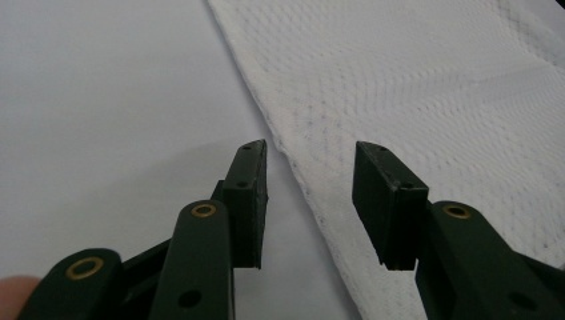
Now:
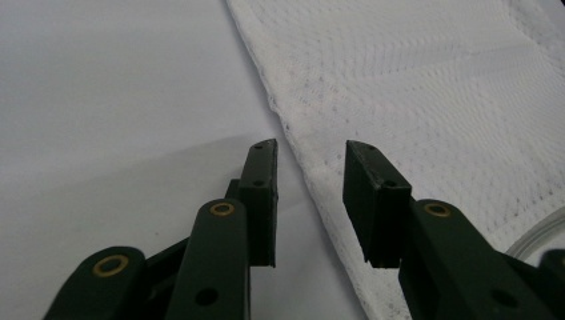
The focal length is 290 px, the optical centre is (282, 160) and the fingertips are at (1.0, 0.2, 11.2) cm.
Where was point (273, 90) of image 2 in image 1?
[279, 131]
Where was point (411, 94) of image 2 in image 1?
[415, 126]
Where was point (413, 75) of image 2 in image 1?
[417, 107]
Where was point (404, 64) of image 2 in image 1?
[407, 97]
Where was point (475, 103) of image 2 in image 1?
[486, 130]
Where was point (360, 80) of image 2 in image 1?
[362, 116]
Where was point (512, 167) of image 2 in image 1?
[534, 194]
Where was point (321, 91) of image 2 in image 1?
[325, 127]
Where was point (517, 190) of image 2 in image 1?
[543, 219]
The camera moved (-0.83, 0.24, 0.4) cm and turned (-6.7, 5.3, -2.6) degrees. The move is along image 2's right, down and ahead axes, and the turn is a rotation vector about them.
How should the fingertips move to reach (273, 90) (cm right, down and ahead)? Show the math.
In image 1: (279, 131)
Lens distortion: small
With the camera's turn undone = (279, 131) rotated by (6.7, -5.3, 2.6) degrees = (254, 95)
Shift in x = 254 − 273 = -19 px
Pixels from centre = 254 − 282 = -28 px
Depth = (focal length × move right − pixels from centre × move ahead) / shift = (290 × (-0.83) − (-28) × 0.4) / (-19) = (-240.7 − (-11.2)) / (-19) = -229.5 / (-19) = 12.1 cm
Right of the camera = (x − centre x) × depth / focal length = (273 − 282) × 12.1 / 290 = -0.4 cm
Down from the camera = (y − centre y) × depth / focal length = (90 − 160) × 12.1 / 290 = -2.9 cm
From the fingertips = (right, down, depth) − fingertips = (-0.4, -2.9, 12.1) − (1.0, 0.2, 11.2) = (-1.4, -3.1, 0.9) cm
Would closing now pinch that exact spot? no
